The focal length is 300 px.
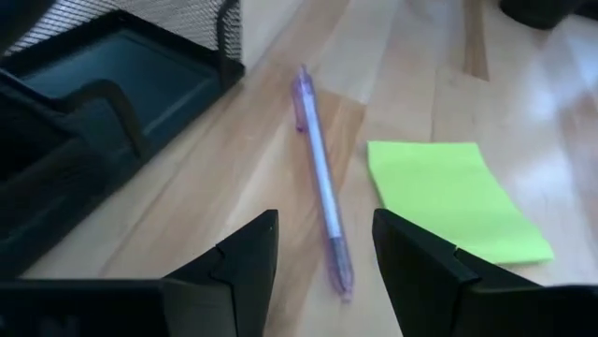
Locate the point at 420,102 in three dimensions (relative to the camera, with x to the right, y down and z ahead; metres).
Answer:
(0.084, -0.049, 0.212)

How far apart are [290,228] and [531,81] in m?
0.25

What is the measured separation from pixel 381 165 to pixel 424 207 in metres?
0.03

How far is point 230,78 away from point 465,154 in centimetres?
15.1

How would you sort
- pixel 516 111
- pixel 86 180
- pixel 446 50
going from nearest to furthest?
pixel 86 180 < pixel 516 111 < pixel 446 50

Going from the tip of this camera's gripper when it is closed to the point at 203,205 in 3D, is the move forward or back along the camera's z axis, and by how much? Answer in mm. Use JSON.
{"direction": "forward", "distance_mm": 29}

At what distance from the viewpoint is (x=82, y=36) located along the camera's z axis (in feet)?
0.62

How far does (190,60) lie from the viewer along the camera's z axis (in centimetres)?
19.4

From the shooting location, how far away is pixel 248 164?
0.514 feet

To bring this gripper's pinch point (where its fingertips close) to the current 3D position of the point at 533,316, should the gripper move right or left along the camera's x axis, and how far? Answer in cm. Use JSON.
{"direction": "right", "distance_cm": 2.3}

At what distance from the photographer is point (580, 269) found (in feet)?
0.49

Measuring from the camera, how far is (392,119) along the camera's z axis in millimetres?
197

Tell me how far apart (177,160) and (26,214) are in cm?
6.1

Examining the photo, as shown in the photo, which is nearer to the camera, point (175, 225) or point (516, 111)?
point (175, 225)

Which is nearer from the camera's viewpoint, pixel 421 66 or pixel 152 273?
pixel 152 273

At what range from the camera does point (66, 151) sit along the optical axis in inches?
4.78

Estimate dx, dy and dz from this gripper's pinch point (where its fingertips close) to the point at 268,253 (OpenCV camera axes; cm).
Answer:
(-1.9, 0.4, -2.4)

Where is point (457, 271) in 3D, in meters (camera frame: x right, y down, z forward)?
(0.032, 0.021, 0.062)

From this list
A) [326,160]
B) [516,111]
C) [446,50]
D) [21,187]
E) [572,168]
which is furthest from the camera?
[446,50]

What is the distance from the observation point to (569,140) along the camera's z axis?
21.4 centimetres

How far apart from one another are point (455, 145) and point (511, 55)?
6.38 inches

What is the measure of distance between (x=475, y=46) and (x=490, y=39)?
1.13 inches

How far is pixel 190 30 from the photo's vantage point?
0.718ft

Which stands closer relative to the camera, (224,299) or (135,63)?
(224,299)

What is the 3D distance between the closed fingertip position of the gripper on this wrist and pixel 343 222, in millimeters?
38

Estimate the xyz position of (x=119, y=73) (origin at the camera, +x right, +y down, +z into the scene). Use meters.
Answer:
(-0.109, -0.059, 0.179)

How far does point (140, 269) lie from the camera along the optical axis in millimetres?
118
